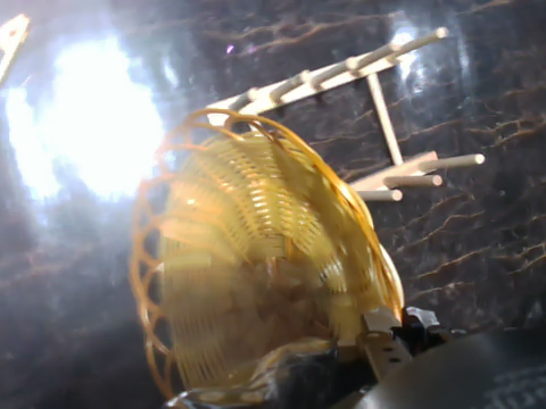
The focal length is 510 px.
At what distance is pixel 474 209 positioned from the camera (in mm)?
563

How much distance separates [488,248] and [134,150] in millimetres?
392

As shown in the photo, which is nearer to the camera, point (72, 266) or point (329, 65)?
point (72, 266)

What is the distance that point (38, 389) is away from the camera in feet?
1.491

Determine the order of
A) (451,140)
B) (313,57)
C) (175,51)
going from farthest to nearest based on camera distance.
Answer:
(451,140) → (313,57) → (175,51)

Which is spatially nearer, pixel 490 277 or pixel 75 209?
pixel 75 209

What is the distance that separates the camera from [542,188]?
1.922 ft

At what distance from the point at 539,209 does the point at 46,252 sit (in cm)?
52.2

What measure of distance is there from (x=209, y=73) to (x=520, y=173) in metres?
0.365

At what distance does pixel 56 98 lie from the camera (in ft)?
1.488

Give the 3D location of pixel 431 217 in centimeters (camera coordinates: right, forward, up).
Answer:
(17.2, 55.0, -1.4)

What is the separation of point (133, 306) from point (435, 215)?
0.321 metres

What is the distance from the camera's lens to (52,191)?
455 mm

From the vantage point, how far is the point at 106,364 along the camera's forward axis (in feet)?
1.536

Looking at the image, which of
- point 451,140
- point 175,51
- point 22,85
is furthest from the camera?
point 451,140

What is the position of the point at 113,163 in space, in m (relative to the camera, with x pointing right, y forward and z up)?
(-0.140, 0.466, 0.037)

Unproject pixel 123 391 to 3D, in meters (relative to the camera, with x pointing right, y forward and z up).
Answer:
(-0.133, 0.472, -0.168)

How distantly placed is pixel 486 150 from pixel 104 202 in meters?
0.404

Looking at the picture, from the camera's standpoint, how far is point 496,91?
56.7cm

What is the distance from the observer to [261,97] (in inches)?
18.93

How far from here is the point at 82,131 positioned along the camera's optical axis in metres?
0.459

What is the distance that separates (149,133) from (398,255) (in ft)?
0.918

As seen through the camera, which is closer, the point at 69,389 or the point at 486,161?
the point at 69,389
